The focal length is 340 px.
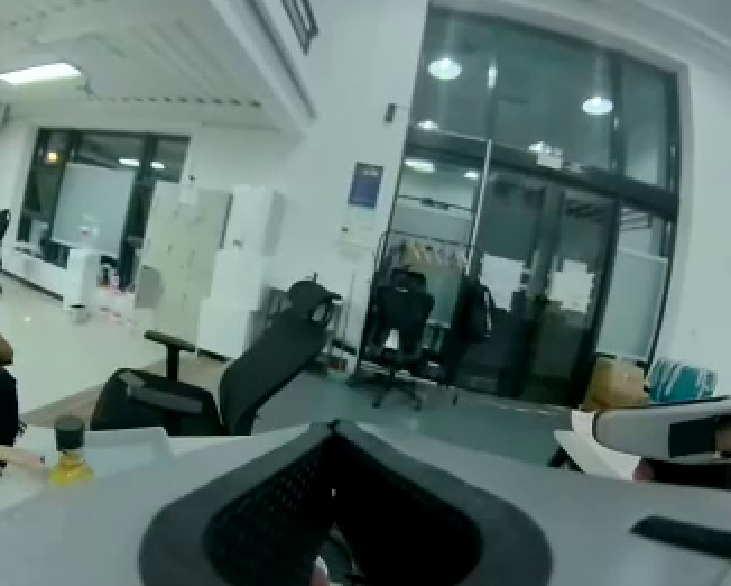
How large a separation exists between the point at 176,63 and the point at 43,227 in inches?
129.99

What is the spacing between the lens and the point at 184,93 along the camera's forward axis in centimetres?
302.4

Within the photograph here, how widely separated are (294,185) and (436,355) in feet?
7.542

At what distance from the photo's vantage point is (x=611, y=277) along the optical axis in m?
3.562

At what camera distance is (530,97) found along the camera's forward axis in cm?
344.7

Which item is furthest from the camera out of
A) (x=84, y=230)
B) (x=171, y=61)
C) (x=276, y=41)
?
(x=84, y=230)

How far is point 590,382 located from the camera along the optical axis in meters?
3.505

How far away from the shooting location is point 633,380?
310.2cm

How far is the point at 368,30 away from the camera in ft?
10.476

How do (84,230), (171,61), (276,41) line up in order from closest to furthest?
1. (276,41)
2. (171,61)
3. (84,230)

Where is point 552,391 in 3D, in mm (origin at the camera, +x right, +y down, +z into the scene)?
(2125, 1136, 3641)

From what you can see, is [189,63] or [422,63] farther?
[422,63]

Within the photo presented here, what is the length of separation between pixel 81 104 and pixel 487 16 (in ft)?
18.089

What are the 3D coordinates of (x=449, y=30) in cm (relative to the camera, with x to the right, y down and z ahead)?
(109.6, -312.2, 339.0)

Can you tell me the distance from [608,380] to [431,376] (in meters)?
1.882

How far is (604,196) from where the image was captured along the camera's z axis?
350.0 centimetres

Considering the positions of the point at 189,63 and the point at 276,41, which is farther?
the point at 189,63

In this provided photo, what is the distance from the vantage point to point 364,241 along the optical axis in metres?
3.357

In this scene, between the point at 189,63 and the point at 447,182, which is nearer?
the point at 189,63

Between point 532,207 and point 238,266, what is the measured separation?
3.132 meters

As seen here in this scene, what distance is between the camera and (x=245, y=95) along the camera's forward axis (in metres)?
3.045

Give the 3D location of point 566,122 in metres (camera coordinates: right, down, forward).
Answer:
(2.408, -1.936, 3.456)

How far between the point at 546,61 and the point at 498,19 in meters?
0.796
